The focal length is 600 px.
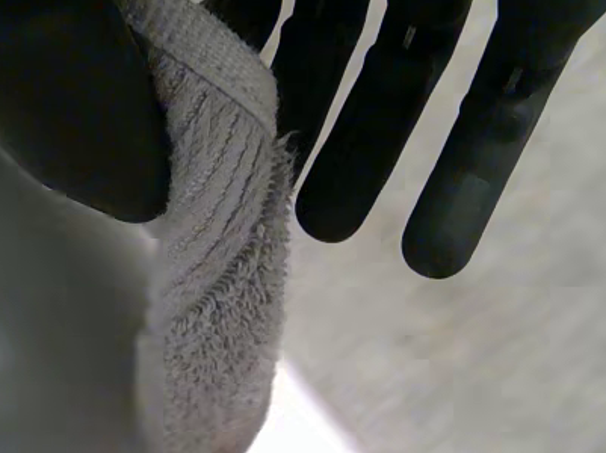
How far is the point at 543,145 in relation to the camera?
499 mm

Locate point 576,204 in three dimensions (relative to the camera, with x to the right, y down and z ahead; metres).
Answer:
(0.218, -0.017, 0.497)

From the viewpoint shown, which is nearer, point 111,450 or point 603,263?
point 111,450

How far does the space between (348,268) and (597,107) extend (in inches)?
9.28

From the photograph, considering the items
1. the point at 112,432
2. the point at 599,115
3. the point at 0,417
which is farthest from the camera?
the point at 599,115

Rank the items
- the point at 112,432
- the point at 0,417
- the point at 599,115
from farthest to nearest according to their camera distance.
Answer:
the point at 599,115 > the point at 112,432 > the point at 0,417

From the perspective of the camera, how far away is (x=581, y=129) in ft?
1.615

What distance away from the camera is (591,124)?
490mm

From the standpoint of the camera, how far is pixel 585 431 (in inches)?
19.96

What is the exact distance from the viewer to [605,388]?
0.501 m

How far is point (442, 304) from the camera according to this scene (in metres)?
0.525

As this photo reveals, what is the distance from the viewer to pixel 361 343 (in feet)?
1.779

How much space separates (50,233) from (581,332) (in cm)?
42.0

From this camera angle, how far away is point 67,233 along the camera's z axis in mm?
391

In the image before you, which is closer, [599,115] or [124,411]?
[124,411]

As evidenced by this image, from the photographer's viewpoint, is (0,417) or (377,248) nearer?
(0,417)

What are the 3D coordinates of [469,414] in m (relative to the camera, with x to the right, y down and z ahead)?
(0.145, 0.165, 0.526)

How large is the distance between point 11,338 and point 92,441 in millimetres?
66

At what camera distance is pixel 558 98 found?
494 mm

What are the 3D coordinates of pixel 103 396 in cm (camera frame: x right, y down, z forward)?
(-10.9, 9.3, 31.3)

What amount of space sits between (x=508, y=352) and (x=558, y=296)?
0.062 metres

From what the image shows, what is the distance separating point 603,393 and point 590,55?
0.894ft

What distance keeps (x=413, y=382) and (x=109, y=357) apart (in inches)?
11.60
